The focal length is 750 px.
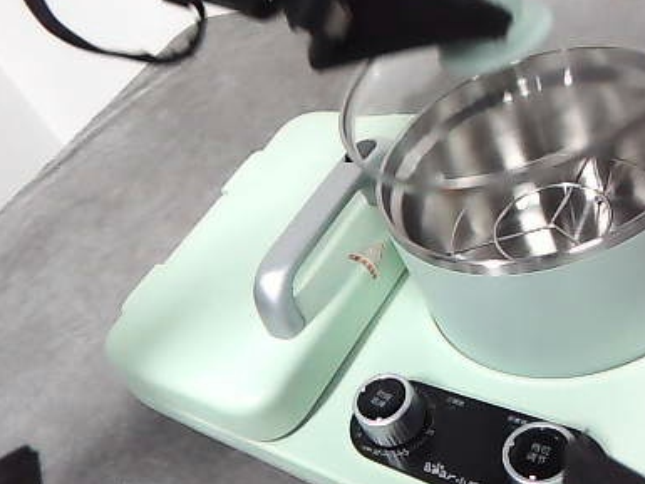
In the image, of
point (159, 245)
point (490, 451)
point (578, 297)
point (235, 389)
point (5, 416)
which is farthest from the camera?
point (159, 245)

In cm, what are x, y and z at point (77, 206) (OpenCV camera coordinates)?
(-28.1, -4.0, 86.4)

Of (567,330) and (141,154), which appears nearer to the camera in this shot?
(567,330)

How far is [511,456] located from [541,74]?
18.9cm

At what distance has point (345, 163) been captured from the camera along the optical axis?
1.515ft

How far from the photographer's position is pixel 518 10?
0.348 meters

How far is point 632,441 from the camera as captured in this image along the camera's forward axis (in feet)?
1.108

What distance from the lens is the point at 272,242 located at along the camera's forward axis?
50.0cm

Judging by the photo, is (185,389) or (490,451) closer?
(490,451)

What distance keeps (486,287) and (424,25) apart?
11.8 centimetres

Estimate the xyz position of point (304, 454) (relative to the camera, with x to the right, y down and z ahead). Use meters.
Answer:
(-0.010, 0.117, 0.407)

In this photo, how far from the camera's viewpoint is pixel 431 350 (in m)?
0.423

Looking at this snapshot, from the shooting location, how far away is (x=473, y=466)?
359 mm

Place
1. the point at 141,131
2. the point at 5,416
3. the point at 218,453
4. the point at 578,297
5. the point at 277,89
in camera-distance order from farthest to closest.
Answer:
the point at 141,131 > the point at 277,89 > the point at 5,416 > the point at 218,453 > the point at 578,297

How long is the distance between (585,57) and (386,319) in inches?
7.03

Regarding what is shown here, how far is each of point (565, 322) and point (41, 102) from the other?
1469 mm

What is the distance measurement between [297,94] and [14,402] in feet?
1.408

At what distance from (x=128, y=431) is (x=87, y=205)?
0.370 m

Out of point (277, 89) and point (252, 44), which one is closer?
point (277, 89)

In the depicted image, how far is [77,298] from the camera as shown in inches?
28.47

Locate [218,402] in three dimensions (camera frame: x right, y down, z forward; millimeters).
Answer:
(-59, 91, 422)

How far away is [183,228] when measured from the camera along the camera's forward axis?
735 millimetres

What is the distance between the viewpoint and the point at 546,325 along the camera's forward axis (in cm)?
35.0
